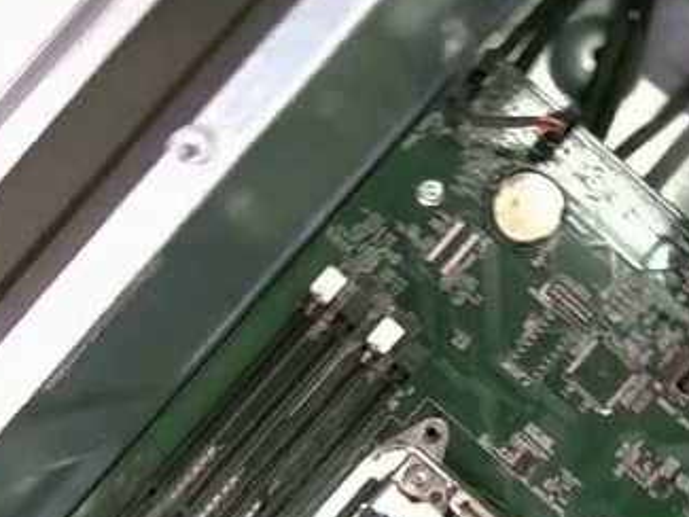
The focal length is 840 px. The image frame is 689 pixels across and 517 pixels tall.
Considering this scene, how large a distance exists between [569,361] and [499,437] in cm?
3.0

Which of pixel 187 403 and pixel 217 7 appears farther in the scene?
pixel 187 403

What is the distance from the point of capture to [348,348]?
240 millimetres

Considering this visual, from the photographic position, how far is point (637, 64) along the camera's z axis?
0.263 metres

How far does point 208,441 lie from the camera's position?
0.241m

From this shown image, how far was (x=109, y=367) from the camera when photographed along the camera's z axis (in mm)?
174

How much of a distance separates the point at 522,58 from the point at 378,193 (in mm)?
64

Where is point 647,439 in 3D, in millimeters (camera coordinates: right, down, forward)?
(89, 53, 239)

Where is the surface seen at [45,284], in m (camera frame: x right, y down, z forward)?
(-0.033, 0.003, 0.095)

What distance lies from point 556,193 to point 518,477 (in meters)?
0.083

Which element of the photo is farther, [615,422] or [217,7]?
[615,422]

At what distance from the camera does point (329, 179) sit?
0.220 meters

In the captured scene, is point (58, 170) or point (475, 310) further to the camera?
point (475, 310)

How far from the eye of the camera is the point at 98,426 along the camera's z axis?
20.1 centimetres

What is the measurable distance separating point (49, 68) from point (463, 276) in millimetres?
144

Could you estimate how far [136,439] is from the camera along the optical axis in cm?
24.4

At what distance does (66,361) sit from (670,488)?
197mm

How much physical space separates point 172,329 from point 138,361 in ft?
0.037

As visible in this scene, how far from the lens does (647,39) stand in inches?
10.57

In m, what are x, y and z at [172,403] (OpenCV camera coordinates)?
(-0.050, 0.043, 0.244)

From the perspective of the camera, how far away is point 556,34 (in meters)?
0.269
